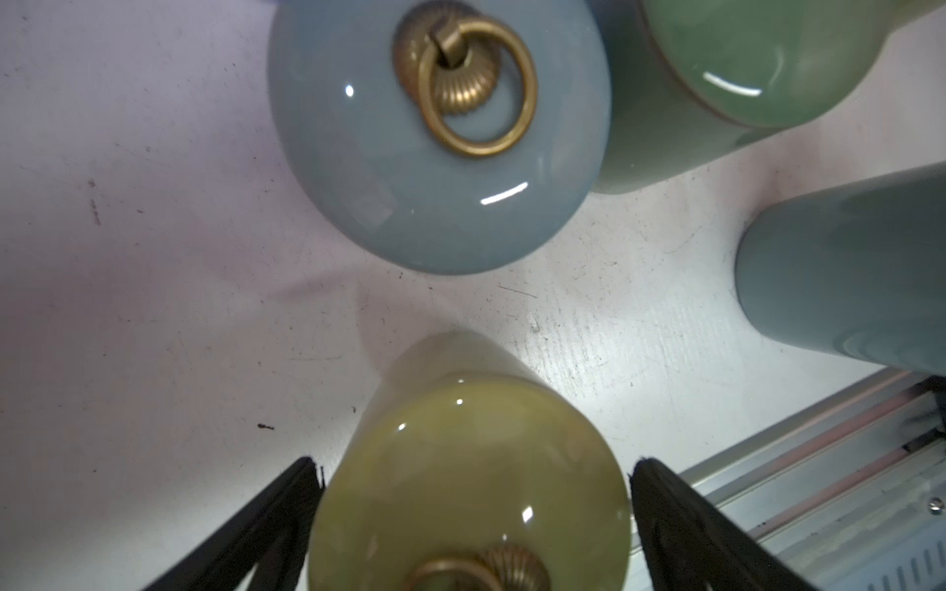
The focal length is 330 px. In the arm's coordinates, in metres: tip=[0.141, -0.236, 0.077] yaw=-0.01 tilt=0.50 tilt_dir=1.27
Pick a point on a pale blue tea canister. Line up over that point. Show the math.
Pale blue tea canister: at (441, 107)
Spot straight below the gripper: (475, 477)
Gap right in the picture ≈ -0.012 m
Gap up in the picture ≈ 0.084 m
Picture right, in the arm's axes = (cos(yaw), sin(yaw)) = (cos(-0.01), sin(-0.01)) = (1.000, -0.010)
Picture up, in the arm's axes = (-sin(yaw), cos(yaw)) = (0.010, 1.000)
Move = gap right × picture right + gap up × picture up = -0.012 × (1.000, -0.010) + 0.084 × (0.010, 1.000) = (-0.011, 0.084) m
Goal = tip + move = (0.141, -0.236) + (-0.011, 0.084) = (0.130, -0.152) m
Distance to move = √((-0.011)² + 0.084²) = 0.085 m
Lined up before the move (within 0.02 m)? 0.085 ≥ 0.02, so no
